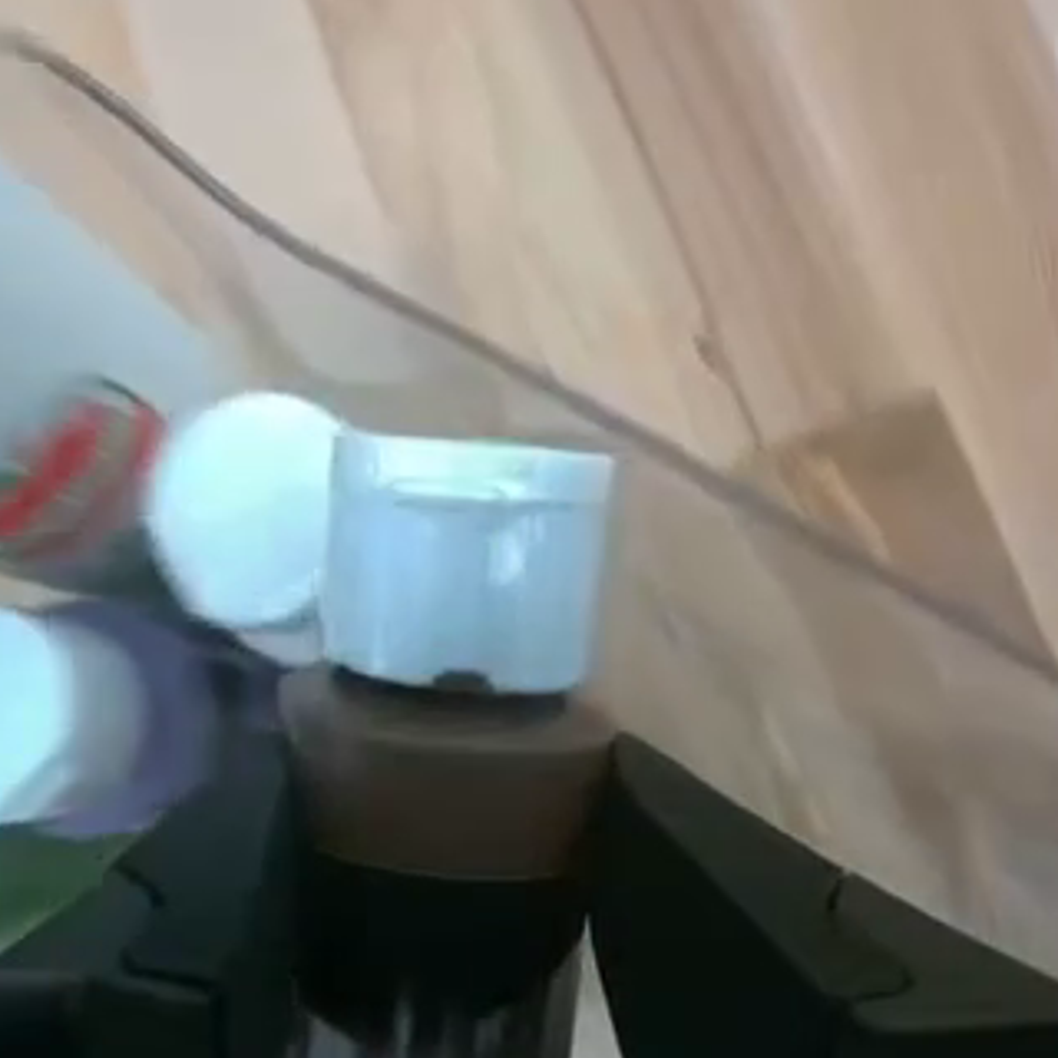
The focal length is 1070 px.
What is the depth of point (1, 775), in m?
0.125
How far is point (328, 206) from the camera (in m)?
0.239
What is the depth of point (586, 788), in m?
0.093
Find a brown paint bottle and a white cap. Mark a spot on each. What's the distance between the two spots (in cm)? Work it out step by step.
Brown paint bottle: at (451, 745), depth ≈ 8.8 cm
White cap: at (467, 517), depth ≈ 9.1 cm
Gap across the image ≈ 1.9 cm
Depth gap = 9.1 − 8.8 = 0.3 cm
Total distance = √(gap across the image² + depth gap²) = √(1.9² + 0.3²) = 1.9 cm
